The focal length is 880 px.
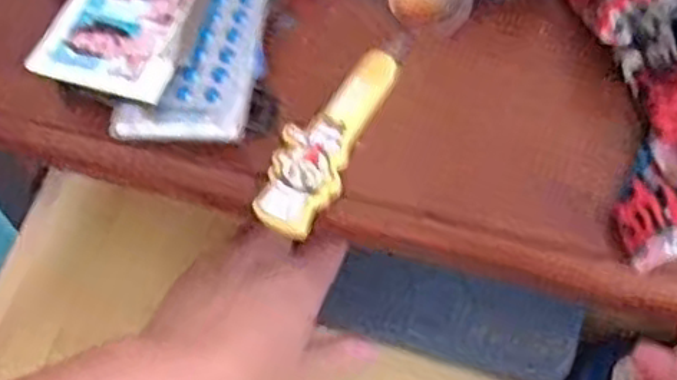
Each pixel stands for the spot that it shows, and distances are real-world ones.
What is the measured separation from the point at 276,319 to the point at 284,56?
0.124 metres

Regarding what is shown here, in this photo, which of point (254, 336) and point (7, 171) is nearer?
point (254, 336)

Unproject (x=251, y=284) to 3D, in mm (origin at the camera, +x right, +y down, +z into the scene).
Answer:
(-41, 45, 421)

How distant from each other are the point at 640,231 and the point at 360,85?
0.442 feet

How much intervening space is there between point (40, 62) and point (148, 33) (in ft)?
0.160

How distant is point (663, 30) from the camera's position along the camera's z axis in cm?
37.9

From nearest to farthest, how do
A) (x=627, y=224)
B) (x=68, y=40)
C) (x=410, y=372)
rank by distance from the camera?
(x=627, y=224) → (x=68, y=40) → (x=410, y=372)

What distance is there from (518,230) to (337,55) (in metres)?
0.119

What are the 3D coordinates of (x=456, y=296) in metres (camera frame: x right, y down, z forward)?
(0.064, 0.057, 0.479)

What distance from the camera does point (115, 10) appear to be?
1.324 ft

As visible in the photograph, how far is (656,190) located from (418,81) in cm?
12.2

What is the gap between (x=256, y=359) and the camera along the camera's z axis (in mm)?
402

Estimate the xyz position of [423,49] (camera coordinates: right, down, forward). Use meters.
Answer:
(0.041, -0.067, 0.422)

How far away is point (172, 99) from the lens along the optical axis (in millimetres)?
381

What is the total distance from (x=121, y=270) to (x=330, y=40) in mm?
211

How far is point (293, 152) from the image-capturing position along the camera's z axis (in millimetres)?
379

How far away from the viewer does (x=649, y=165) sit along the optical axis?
0.367 meters

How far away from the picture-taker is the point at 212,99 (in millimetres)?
383

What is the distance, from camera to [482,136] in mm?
417

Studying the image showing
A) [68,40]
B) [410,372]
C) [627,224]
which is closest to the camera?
[627,224]

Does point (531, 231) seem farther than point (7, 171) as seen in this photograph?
No

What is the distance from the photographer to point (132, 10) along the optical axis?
1.327 ft

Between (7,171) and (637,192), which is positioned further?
(7,171)
